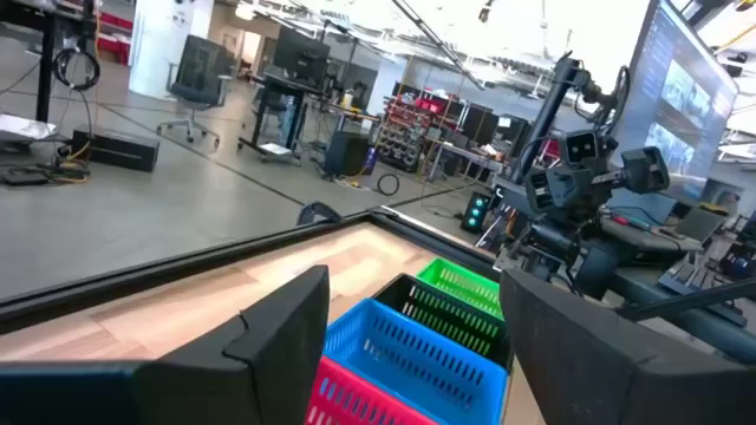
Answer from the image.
In tool coordinates, the vertical delta from the gripper's pointing axis to the black basket @ 427,305 is 8 inches down.
In tool coordinates, the vertical delta from the gripper's pointing axis to the red basket @ 347,401 is 6 inches down.
From the look of it, the red basket @ 347,401 is 11 inches from the camera.
The forward offset of the black basket @ 427,305 from the gripper's fingertips along the tool axis is 12 inches.
In the left-right direction, the black basket @ 427,305 is displaced from the claw by 2 inches to the right.
